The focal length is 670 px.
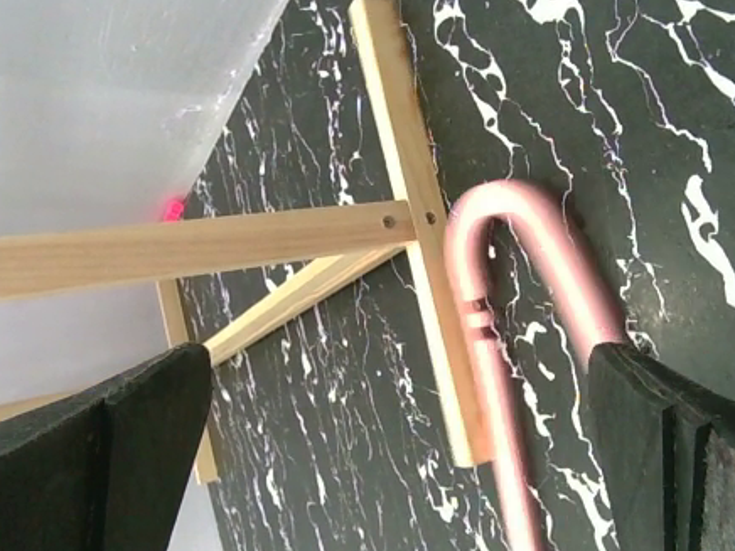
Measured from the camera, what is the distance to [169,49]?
1.855 ft

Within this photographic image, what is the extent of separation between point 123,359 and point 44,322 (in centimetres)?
10.9

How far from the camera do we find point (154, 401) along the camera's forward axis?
0.121 metres

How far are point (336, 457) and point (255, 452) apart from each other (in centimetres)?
20.3

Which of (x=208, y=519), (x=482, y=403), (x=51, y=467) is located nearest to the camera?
(x=51, y=467)

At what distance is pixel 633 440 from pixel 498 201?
218mm

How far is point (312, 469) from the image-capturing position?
0.589 metres

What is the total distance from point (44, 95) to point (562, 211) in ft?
1.610

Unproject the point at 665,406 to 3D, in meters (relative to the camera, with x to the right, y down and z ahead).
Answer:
(0.047, 0.021, 0.100)

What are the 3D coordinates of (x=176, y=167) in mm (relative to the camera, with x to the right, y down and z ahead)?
(-212, -121, 768)

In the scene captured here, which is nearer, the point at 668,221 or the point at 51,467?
the point at 51,467

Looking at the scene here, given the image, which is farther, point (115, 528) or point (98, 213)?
point (98, 213)

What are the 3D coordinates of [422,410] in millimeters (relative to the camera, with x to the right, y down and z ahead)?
(36, 86, 422)

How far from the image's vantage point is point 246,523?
778 millimetres

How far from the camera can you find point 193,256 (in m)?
0.305

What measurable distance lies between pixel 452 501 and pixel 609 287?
191 mm

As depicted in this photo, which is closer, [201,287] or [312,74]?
[312,74]

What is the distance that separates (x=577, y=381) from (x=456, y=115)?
6.08 inches

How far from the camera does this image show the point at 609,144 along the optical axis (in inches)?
10.57

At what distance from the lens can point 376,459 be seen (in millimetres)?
483

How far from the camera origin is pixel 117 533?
106mm

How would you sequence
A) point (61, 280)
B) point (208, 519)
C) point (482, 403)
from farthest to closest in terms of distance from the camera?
point (208, 519), point (482, 403), point (61, 280)

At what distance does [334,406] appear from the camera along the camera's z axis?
53.4 centimetres
